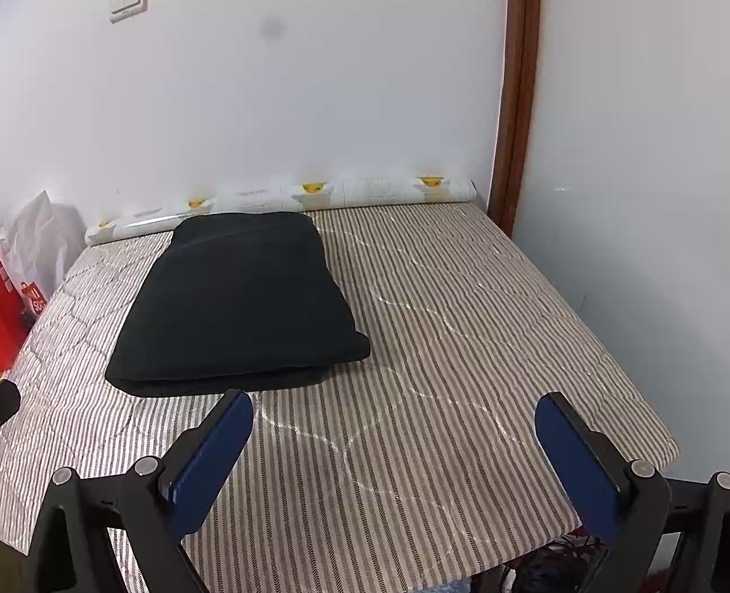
What's the 3D distance the table at x=472, y=335 to the point at x=598, y=259? Roughly is fine.
Answer:
322 mm
Relative to the camera, is the table at x=472, y=335 nearer than the point at x=548, y=477?
Answer:
no
What's the distance from my viewpoint to the point at x=505, y=33? Roughly is fine.
Answer:
548 mm
